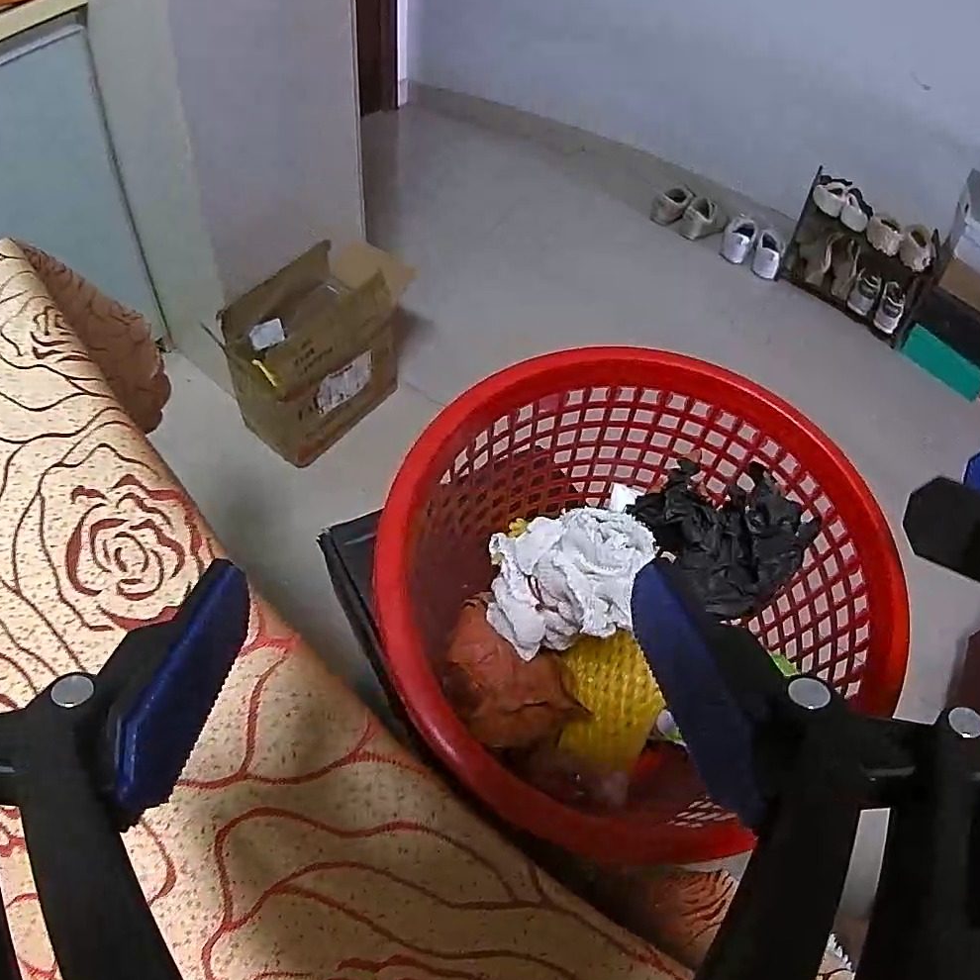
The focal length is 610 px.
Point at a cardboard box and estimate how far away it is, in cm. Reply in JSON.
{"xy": [329, 370], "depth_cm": 96.9}
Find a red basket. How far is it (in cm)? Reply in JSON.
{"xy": [543, 438], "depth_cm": 27.9}
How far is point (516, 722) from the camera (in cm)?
21.4
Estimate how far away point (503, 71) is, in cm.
186.6
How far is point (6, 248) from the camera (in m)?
0.310
